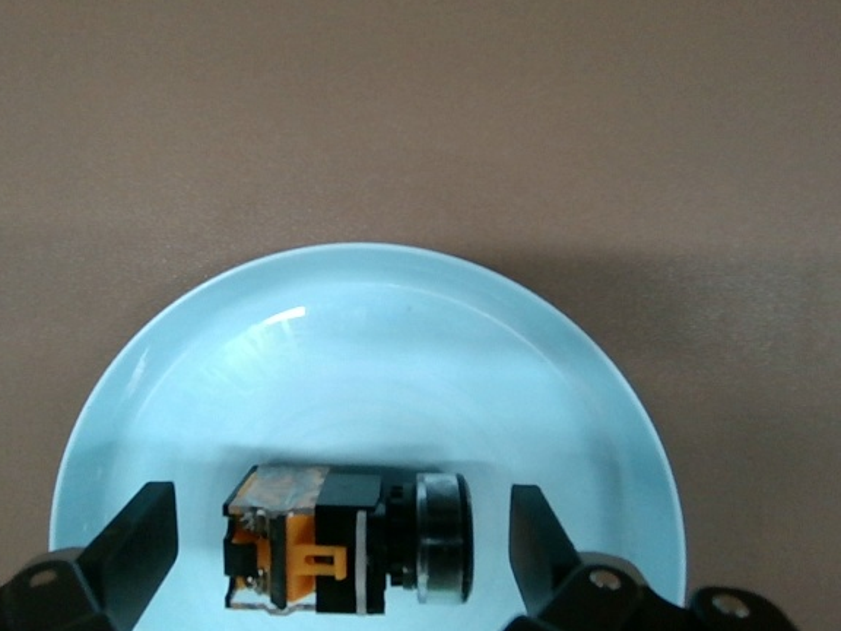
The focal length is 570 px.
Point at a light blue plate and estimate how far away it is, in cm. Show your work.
Location: (355, 354)
Endpoints: (69, 444), (660, 444)
Apparent span = 660 − 69 = 591 px
True span ≈ 17.2 cm
Distance = focal length × true span / apparent span = 570 × 17.2 / 591 = 16.6 cm
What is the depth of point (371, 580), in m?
0.148
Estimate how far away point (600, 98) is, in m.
0.175
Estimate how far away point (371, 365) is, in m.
0.174
